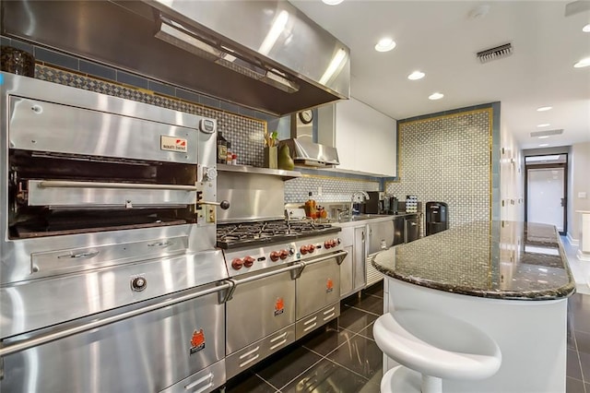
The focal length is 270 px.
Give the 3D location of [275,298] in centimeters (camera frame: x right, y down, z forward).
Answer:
(-14, 71, 186)

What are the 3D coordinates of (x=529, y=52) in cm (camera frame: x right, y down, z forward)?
(214, -131, 243)

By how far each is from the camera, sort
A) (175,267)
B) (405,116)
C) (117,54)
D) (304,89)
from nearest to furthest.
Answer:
1. (175,267)
2. (117,54)
3. (304,89)
4. (405,116)

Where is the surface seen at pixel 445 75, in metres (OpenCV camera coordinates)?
(1.65, -1.33, 2.91)

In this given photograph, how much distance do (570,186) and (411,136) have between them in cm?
618

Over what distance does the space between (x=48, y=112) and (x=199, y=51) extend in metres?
0.83

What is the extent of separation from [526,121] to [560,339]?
5.29 m

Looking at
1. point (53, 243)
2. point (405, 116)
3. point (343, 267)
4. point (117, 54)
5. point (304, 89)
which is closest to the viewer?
point (53, 243)

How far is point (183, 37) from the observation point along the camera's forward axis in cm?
144

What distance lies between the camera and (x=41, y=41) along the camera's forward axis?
59.1 inches

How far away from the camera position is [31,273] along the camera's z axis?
3.40ft

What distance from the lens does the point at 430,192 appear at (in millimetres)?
4355

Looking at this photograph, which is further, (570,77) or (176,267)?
(570,77)

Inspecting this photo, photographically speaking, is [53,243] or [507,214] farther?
[507,214]

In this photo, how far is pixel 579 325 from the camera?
8.14 ft

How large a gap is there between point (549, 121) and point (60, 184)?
6.76m

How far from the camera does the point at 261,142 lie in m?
2.69

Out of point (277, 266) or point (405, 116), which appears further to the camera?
point (405, 116)

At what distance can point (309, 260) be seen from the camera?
82.7 inches

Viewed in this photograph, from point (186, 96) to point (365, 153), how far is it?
2482 mm

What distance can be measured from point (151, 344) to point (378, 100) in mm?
3638

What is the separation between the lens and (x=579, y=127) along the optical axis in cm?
518

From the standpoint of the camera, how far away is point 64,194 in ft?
3.69
